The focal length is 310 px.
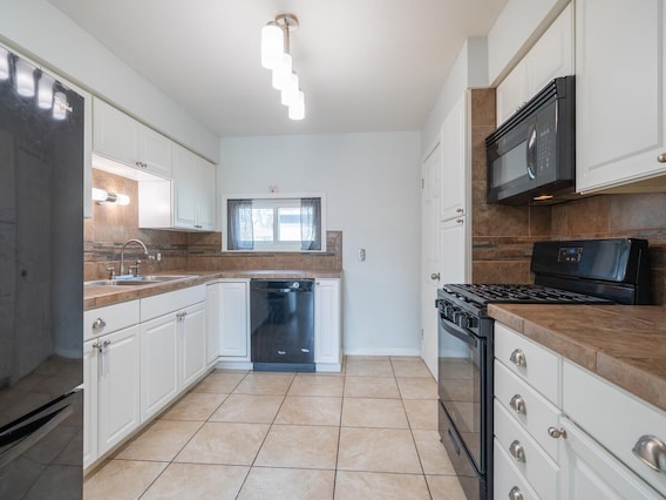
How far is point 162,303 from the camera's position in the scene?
2.13 m

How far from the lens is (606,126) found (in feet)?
3.61

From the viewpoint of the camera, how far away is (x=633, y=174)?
100 cm

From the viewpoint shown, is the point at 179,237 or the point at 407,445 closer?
the point at 407,445

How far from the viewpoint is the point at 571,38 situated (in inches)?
51.2

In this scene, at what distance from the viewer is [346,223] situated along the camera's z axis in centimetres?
352

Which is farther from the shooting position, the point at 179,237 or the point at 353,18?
the point at 179,237

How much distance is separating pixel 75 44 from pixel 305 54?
133 cm

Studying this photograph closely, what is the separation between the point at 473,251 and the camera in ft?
6.55

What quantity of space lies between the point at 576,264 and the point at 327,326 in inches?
80.2

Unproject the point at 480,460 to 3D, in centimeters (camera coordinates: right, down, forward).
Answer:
(61, 87, 129)

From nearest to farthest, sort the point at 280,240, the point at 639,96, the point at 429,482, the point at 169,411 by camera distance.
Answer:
the point at 639,96 → the point at 429,482 → the point at 169,411 → the point at 280,240

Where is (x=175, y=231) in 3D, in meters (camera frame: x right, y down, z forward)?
(-1.75, -0.20, 3.45)

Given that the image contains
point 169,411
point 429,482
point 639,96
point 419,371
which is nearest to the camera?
point 639,96

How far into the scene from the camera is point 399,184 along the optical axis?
347 centimetres

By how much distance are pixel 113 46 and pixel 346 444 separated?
2.89 metres

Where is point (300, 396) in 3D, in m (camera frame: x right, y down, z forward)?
(-0.26, 1.18, 2.53)

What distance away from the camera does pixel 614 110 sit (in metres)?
1.06

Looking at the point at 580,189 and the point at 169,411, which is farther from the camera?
the point at 169,411

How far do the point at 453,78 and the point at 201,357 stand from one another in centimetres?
299

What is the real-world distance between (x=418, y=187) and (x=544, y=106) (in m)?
2.09

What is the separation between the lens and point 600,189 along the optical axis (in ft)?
3.88

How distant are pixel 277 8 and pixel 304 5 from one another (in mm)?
152
